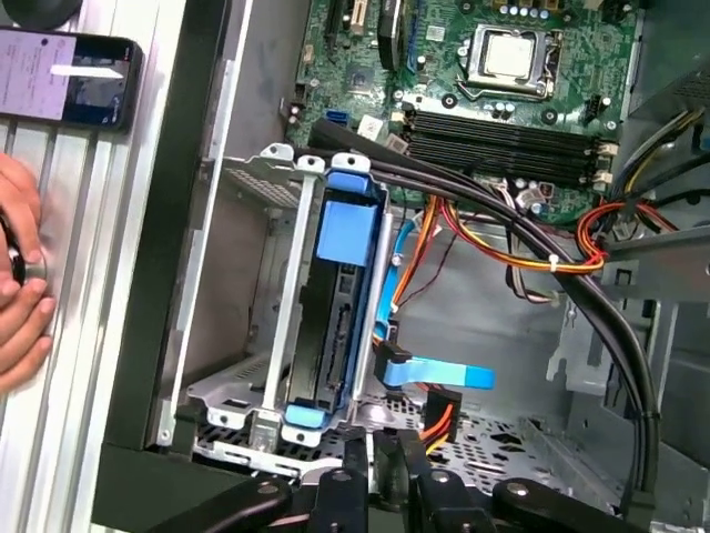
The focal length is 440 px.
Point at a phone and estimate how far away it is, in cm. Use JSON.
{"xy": [72, 93], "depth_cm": 37.3}
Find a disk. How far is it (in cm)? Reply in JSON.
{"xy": [338, 238], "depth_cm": 19.6}
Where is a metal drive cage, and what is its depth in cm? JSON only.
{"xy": [261, 334], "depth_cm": 35.5}
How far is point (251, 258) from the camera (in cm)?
32.8
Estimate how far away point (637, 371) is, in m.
0.21
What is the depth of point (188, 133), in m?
0.19
